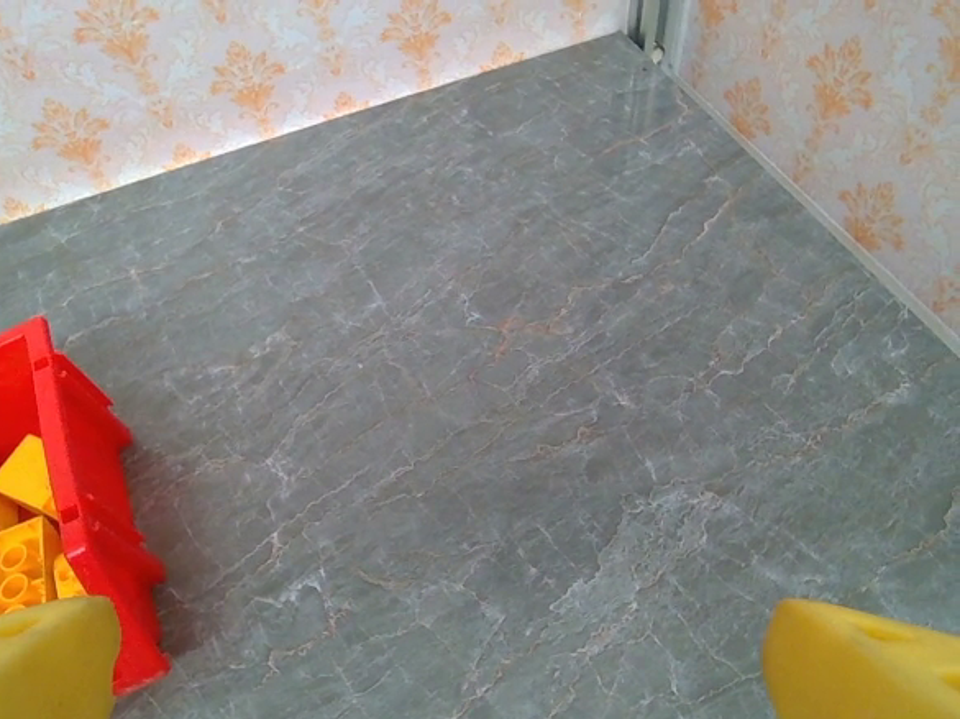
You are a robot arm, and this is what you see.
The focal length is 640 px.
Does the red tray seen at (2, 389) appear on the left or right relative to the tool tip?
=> Left.
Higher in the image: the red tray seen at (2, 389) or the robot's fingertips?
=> The red tray seen at (2, 389).
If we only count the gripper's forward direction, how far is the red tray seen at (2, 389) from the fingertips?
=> 22.5cm.
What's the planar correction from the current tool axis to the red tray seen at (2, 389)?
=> Left by 22.6cm / down by 7.1cm.
